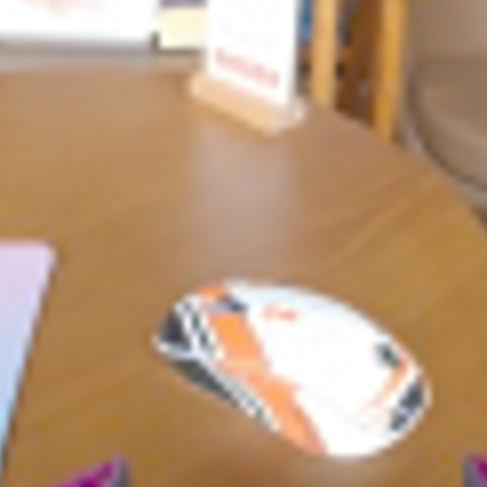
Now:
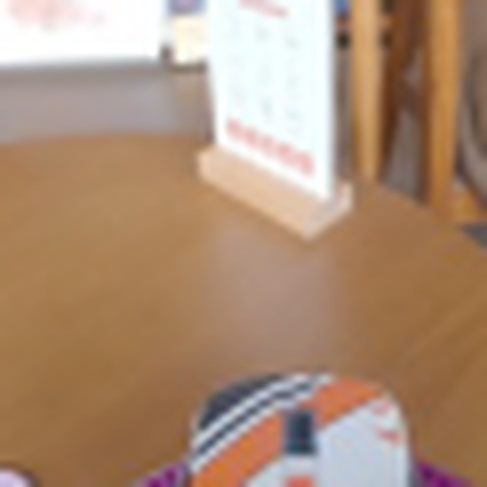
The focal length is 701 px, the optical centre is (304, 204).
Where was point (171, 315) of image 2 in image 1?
[163, 169]
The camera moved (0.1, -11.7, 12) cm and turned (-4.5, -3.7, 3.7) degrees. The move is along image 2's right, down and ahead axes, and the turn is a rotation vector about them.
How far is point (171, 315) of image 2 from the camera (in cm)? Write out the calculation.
Match in image 1: (163, 169)
Lens distortion: small
Corrected for the turn = (163, 169) rotated by (4.5, 3.7, -3.7) degrees = (205, 122)
Disparity in y = 122 − 315 = -193 px
Pixels from centre = 122 − 204 = -82 px
Depth = (focal length × move down − pixels from centre × move ahead) ÷ disparity = (701 × (-11.7) − (-82) × 12) ÷ (-193) = (-8201.7 − (-984)) ÷ (-193) = -7217.7 ÷ (-193) = 37.4 cm
